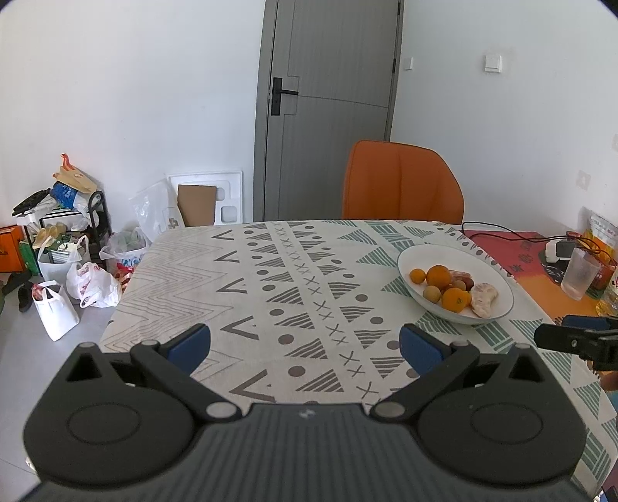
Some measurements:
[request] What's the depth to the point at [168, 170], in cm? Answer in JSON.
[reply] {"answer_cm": 155.9}
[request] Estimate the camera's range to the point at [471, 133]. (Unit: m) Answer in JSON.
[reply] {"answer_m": 1.082}
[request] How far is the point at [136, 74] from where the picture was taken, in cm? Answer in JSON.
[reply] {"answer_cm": 119.7}
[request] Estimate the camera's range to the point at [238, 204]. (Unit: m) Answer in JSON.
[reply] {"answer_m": 1.754}
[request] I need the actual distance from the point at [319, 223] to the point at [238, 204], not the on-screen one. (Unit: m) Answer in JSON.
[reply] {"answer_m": 1.247}
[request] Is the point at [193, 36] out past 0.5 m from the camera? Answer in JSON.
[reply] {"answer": true}
